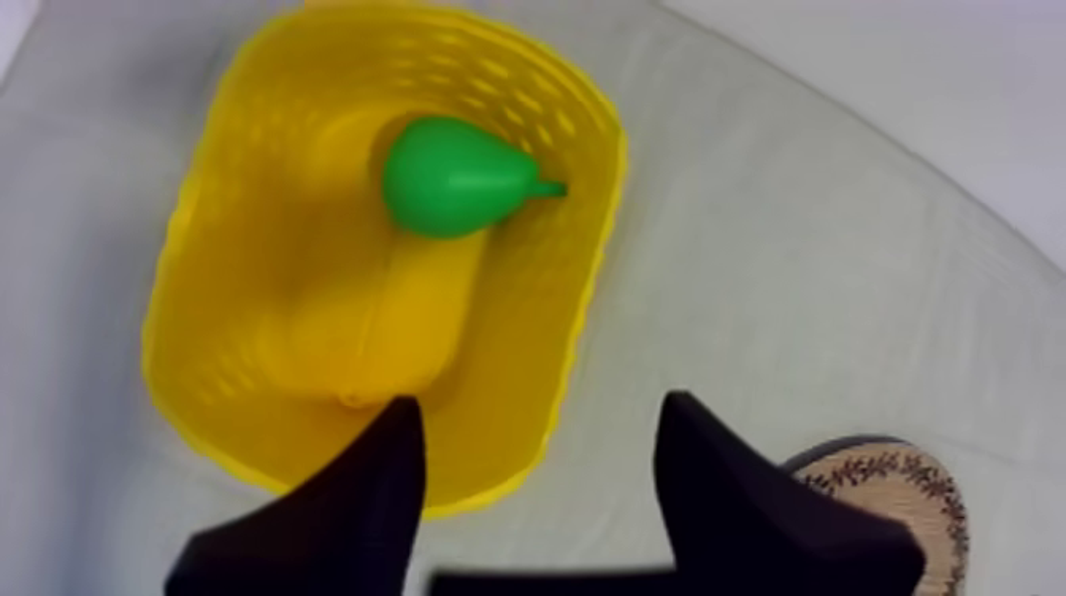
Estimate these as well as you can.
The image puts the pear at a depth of thirty centimetres.
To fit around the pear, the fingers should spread seven centimetres.
